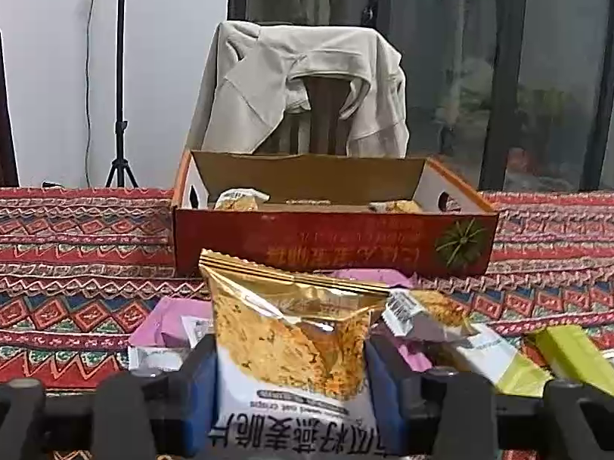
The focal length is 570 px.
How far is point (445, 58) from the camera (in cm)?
225.0
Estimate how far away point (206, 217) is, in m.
0.51
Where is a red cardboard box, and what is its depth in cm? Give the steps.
Pixel: (446, 239)
Edges: (172, 212), (497, 213)
Size in the image = √((497 − 172)² + (213 − 212)²) = 325 px
Actual size ≈ 32.1 cm
Depth = focal length × actual size ÷ size in the image = 570 × 32.1 ÷ 325 = 56.3 cm
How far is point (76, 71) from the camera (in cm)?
169.6
